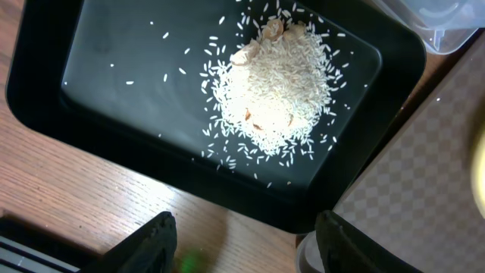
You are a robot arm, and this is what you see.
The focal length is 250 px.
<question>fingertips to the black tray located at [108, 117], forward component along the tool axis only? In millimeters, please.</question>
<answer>~136 mm.</answer>
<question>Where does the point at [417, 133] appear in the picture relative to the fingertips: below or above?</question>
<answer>Above.</answer>
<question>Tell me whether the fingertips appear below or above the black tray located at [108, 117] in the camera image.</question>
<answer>Below.</answer>
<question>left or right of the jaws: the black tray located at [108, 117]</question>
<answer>Left.</answer>
